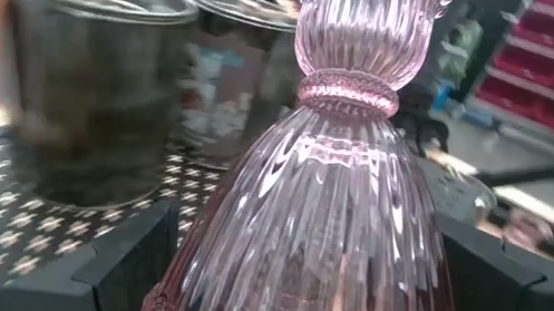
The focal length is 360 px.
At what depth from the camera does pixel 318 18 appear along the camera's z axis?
89mm

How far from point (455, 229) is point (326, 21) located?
0.057 m

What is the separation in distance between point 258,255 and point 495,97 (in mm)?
3894

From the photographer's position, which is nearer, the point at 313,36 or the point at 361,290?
the point at 361,290

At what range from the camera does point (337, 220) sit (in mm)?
70

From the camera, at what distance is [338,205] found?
0.234 ft

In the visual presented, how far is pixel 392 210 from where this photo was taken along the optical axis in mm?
74

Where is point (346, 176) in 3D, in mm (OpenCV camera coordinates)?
(14, 4, 74)

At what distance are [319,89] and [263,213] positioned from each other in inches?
1.31

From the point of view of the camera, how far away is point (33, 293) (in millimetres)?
45

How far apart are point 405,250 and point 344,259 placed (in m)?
0.013

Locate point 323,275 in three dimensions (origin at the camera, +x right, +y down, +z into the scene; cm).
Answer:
(0.8, 2.2, 6.7)

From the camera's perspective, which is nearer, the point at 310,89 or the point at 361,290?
the point at 361,290

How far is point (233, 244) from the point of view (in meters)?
0.071

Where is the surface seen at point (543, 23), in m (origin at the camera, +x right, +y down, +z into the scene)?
(2.211, -1.095, 3.110)

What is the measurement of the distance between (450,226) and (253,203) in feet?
0.153

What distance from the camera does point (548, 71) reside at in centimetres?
315.2

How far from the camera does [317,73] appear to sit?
8.9cm

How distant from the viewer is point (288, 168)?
0.249ft

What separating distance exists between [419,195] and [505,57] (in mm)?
3863
